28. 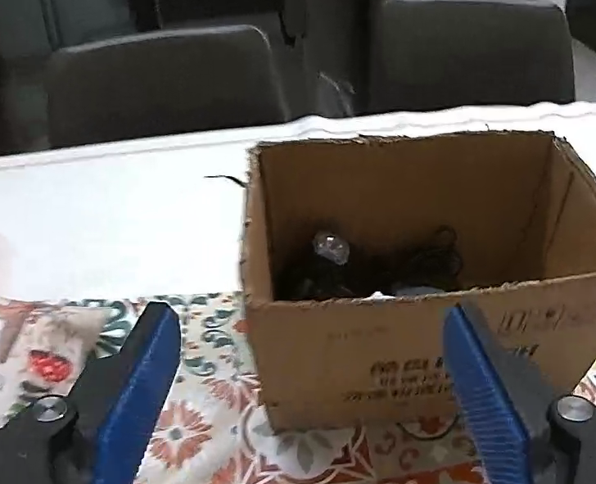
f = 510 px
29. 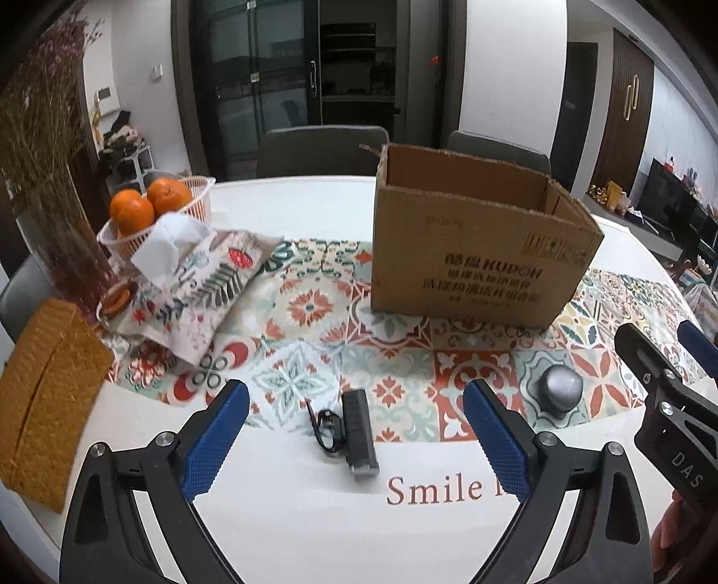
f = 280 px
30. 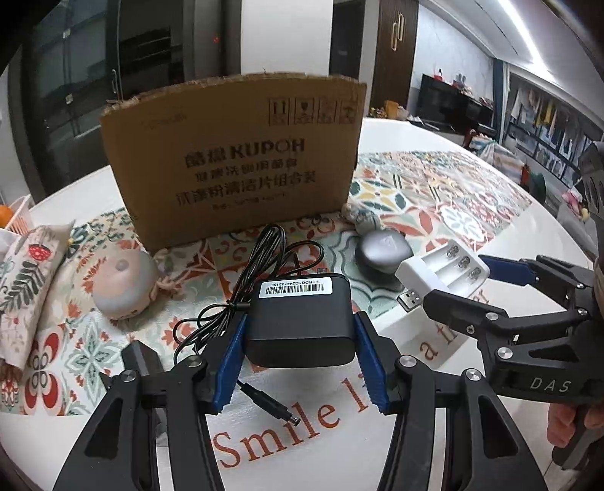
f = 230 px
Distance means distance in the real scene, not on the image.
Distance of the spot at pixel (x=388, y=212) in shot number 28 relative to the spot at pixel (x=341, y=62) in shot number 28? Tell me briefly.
roughly 141.7cm

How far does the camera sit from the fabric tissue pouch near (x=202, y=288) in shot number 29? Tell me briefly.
26.3cm from the camera.

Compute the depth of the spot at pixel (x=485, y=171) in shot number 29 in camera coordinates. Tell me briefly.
Close to 29.1cm.

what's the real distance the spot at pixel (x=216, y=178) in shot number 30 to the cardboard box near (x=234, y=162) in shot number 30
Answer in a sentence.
They're about 2.0cm apart.

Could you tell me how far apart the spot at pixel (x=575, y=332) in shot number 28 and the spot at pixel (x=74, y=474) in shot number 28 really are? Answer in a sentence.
My estimate is 27.6cm.

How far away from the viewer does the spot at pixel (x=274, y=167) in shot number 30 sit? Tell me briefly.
Looks like 19.5cm.

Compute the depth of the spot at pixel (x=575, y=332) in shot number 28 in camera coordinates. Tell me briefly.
26.3cm or so.

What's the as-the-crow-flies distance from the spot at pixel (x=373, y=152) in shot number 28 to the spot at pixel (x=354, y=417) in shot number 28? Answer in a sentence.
That's roughly 18.3cm.

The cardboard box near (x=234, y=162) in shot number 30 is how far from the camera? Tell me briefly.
About 17.8cm.

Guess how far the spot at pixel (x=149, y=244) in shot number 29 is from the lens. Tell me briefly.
Approximately 21.5cm.

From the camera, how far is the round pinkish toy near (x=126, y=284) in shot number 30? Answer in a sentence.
I'd estimate 14.2cm.

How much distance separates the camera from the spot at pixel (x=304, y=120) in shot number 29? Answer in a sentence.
It's 125.0cm away.

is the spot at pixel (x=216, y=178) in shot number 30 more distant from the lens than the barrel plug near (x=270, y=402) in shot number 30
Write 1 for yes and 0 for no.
1

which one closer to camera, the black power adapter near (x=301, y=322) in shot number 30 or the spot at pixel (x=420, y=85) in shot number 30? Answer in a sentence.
The black power adapter near (x=301, y=322) in shot number 30 is closest.

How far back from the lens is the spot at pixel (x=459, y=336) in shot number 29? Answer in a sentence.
Its depth is about 28.4cm.

